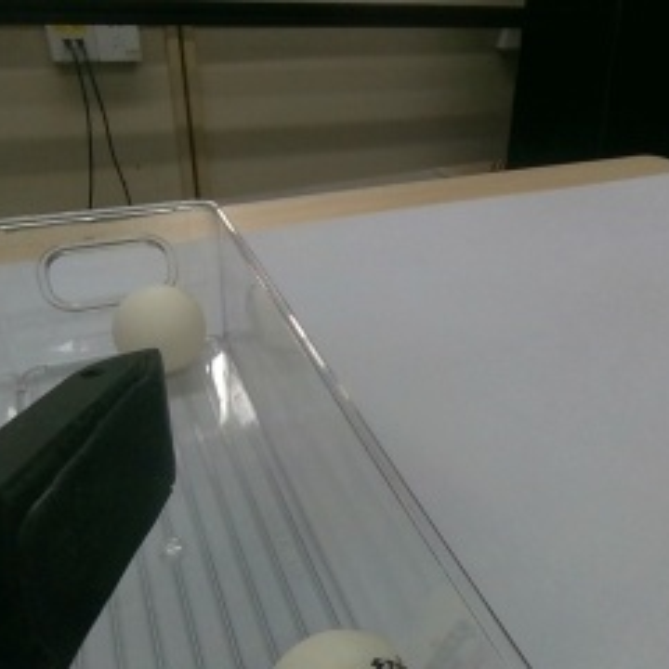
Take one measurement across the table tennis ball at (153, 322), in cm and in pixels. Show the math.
Actual size ≈ 3.8 cm
Opposite edges: (121, 307), (202, 344)
Apparent size = √((202 − 121)² + (344 − 307)²) = 89 px
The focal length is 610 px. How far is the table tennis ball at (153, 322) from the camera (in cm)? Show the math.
Depth = focal length × actual size ÷ apparent size = 610 × 3.8 ÷ 89 = 26.0 cm
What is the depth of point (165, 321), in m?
0.264
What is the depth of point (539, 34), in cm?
131.9
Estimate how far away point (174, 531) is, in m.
0.208
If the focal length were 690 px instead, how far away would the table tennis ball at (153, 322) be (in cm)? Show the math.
Depth = focal length × actual size ÷ apparent size = 690 × 3.8 ÷ 89 = 29.5 cm
